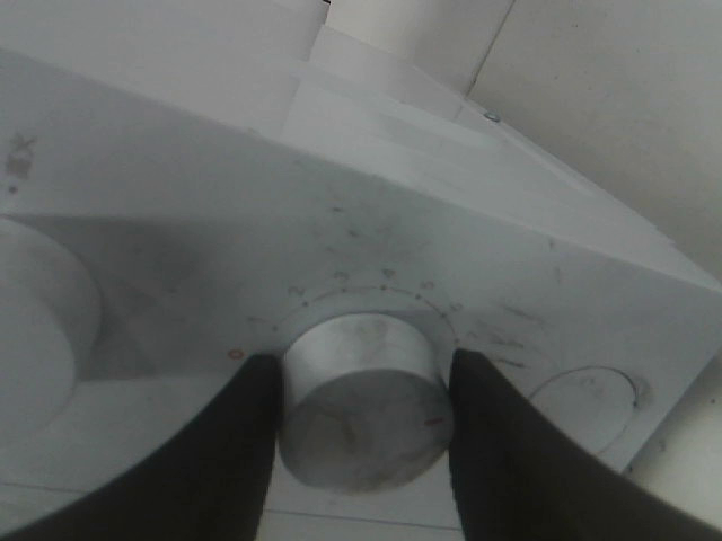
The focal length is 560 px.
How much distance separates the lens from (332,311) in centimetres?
11.8

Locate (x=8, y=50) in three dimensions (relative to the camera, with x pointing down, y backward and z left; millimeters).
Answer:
(-30, -87, 54)

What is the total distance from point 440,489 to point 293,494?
0.130 ft

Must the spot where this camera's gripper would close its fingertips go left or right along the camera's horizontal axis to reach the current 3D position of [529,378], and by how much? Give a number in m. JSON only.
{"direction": "right", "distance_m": 0.041}

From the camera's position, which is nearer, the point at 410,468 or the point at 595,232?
the point at 410,468

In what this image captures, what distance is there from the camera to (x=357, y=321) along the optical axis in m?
0.12

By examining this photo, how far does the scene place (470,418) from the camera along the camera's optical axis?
0.327ft

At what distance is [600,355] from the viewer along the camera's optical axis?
140 mm

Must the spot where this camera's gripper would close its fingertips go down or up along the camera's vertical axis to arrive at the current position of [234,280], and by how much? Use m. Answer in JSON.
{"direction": "up", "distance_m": 0.025}

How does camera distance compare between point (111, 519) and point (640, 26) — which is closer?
point (111, 519)

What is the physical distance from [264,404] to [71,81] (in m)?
0.06

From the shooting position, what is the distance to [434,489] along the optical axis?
0.499 ft

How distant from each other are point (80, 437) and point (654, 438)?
16.3 centimetres

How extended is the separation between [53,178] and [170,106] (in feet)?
0.08

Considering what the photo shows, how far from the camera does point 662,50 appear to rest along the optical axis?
222 mm

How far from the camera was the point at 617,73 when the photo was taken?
0.795 ft

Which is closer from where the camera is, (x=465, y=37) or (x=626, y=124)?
(x=626, y=124)

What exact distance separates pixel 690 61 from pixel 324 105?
0.487 feet

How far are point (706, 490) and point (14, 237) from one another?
0.18 m

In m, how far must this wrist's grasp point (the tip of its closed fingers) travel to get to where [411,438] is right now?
0.01

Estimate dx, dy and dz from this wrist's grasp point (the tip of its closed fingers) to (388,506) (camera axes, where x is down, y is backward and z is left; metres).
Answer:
(0.038, -0.032, -0.007)

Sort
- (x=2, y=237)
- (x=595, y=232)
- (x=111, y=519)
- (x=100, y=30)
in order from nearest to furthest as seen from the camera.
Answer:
(x=111, y=519)
(x=2, y=237)
(x=100, y=30)
(x=595, y=232)

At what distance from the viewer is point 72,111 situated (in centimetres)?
9.2

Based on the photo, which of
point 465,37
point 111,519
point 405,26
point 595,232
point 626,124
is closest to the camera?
point 111,519

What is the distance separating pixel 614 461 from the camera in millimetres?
161

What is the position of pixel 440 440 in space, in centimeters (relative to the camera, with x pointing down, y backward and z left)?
(3.8, -11.4, -1.6)

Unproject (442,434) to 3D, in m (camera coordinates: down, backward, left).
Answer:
(0.037, -0.113, -0.016)
